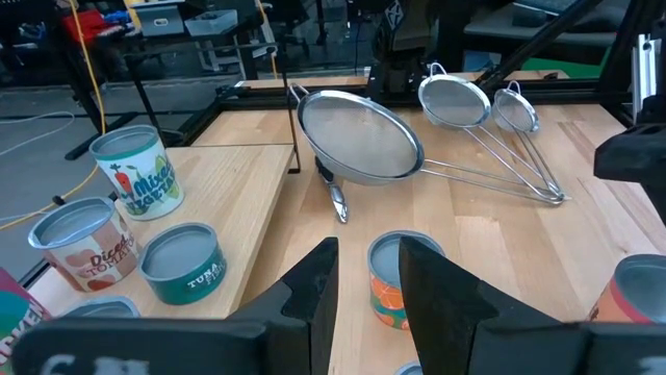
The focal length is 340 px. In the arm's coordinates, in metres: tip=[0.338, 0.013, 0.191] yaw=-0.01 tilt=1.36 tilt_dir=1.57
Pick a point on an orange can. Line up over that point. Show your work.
Orange can: at (632, 300)
Spot straight below the gripper: below the picture
Error right in the picture ≈ 0.168 m
Error up in the picture ≈ 0.058 m
Picture right, in the arm's axes = (cos(yaw), sin(yaw)) = (cos(-0.01), sin(-0.01)) = (1.000, -0.010)
Picture up, in the arm's axes = (-sin(yaw), cos(yaw)) = (0.010, 1.000)
Move = error right × picture right + error up × picture up = 0.168 × (1.000, -0.010) + 0.058 × (0.010, 1.000) = (0.169, 0.056) m
New position = tip + move = (0.338, 0.013) + (0.169, 0.056) = (0.507, 0.069) m
Distance to move = √(0.169² + 0.056²) = 0.178 m
Lined up already (within 0.02 m)? 0.178 ≥ 0.02, so no
